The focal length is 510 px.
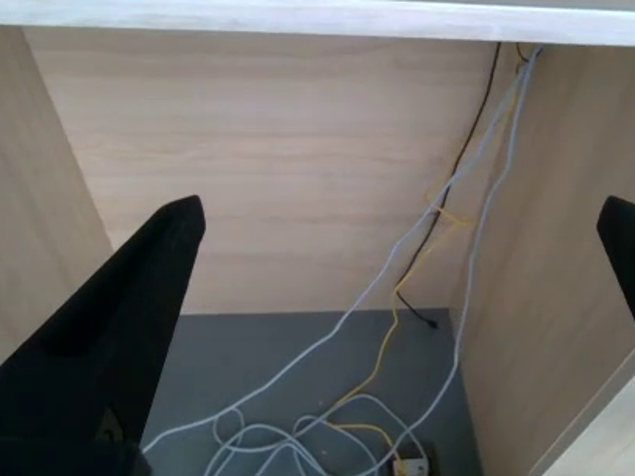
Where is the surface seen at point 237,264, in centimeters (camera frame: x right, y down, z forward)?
(-16.0, 5.9, 111.7)

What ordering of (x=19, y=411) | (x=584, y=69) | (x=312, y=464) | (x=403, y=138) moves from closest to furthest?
(x=19, y=411)
(x=584, y=69)
(x=403, y=138)
(x=312, y=464)

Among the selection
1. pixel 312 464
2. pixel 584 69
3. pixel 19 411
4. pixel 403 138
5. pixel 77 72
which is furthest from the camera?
pixel 312 464

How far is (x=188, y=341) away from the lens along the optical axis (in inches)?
47.68

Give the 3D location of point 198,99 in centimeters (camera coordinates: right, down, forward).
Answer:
(-18.1, -21.5, 84.3)

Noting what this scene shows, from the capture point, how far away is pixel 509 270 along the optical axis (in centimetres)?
86.2

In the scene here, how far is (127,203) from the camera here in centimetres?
98.9

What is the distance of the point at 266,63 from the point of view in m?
0.800

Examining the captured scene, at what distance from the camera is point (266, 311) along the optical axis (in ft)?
4.081

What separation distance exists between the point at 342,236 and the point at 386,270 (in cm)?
14.0

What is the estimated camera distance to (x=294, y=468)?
103.3 cm

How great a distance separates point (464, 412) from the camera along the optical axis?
1079 mm

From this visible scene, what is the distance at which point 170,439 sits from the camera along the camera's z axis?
107.9 centimetres

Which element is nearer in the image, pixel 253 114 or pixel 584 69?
pixel 584 69

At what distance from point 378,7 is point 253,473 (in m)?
0.983

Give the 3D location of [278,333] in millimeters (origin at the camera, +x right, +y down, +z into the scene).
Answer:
(-82, 220, 1207)

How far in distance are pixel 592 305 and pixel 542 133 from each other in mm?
262

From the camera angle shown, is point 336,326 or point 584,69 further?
point 336,326

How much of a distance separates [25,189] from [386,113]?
54.2 centimetres

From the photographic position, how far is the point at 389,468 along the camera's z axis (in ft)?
3.363

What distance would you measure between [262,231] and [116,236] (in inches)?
10.88

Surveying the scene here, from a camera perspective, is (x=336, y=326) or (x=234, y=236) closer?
(x=234, y=236)

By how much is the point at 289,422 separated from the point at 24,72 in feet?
2.514
